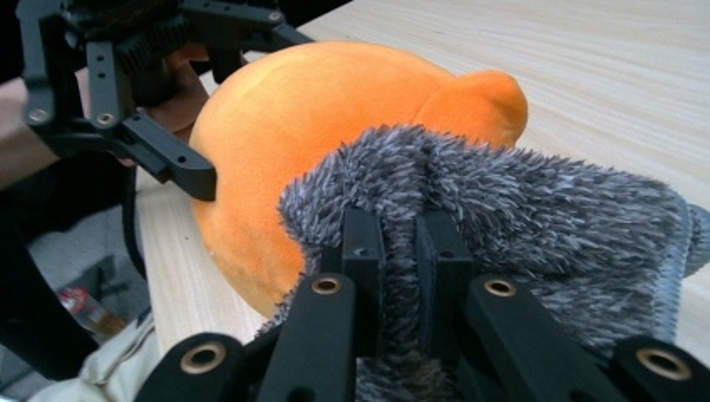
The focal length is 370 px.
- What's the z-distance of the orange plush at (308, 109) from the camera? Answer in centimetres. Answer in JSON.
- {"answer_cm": 13.1}
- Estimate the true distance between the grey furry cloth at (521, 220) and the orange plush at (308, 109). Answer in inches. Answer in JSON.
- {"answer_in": 3.2}
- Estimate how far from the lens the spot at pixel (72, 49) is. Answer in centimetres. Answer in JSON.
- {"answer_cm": 16.1}
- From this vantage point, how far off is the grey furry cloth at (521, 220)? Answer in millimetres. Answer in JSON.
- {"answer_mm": 85}
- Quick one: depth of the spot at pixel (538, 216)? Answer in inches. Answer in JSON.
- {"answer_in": 3.4}
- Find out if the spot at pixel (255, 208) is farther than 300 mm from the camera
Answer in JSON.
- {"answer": false}
